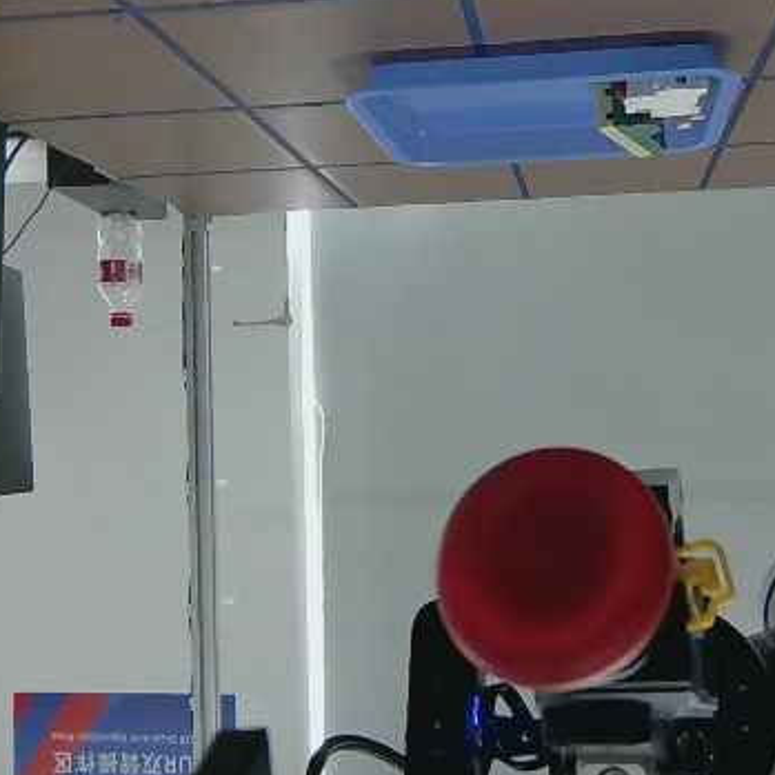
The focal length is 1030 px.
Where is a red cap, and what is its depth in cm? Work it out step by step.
Position in the image: (554, 565)
Edges: (548, 449), (562, 689)
Size in the image = √((562 - 548)² + (689 - 449)²) = 240 px
True size ≈ 5.0 cm
Depth = focal length × true size / size in the image = 1030 × 5.0 / 240 = 21.5 cm
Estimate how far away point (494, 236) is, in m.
2.63
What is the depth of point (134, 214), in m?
1.47
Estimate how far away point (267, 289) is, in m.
2.66
